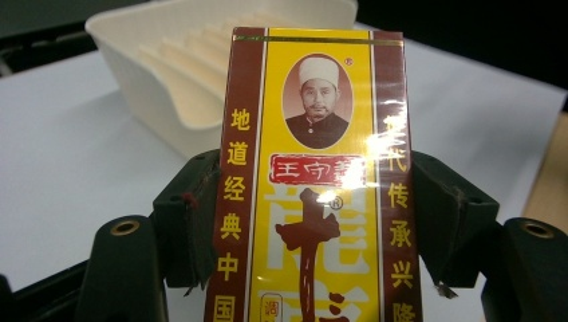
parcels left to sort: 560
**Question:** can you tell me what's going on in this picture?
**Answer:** a yellow and brown box with chinese writing and a man's portrait is held between black gripper fingers, with a white plastic container behind it.

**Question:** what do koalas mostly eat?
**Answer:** koalas mostly eat eucalyptus leaves.

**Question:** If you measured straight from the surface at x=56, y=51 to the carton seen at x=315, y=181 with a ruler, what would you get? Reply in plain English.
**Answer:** The straight-line distance between the surface at x=56, y=51 and the carton seen at x=315, y=181 is 2234 mm.

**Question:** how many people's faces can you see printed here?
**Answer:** just one

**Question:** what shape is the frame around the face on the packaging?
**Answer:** it's an oval.

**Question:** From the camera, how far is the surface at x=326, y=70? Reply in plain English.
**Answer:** From the viewpoint of this photo, the surface at x=326, y=70 is 89 mm away.

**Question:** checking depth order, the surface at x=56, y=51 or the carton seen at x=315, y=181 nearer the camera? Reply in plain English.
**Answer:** Comparing how far the surface at x=56, y=51 and the carton seen at x=315, y=181 are from the camera, the nearer is the carton seen at x=315, y=181.

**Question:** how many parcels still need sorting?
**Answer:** 560 parcels

